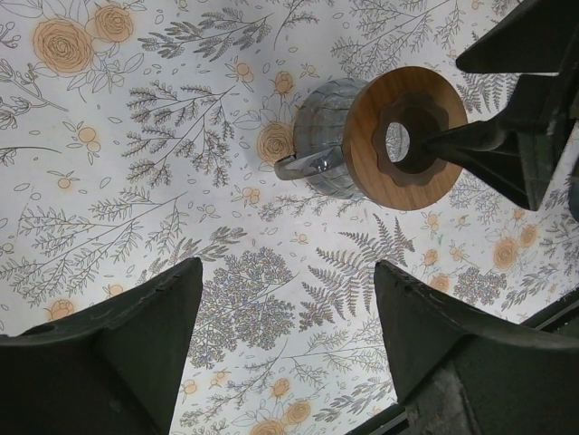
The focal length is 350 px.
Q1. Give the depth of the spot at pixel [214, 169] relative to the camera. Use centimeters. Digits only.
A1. 31.3

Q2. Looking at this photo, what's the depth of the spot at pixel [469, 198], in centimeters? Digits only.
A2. 41.1

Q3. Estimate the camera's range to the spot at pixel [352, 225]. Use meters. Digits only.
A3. 0.366

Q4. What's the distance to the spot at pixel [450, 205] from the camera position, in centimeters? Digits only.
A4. 40.3

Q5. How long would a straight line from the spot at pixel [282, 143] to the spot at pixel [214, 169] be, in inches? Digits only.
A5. 2.7

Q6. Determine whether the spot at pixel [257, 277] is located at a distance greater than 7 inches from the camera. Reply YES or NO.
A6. YES

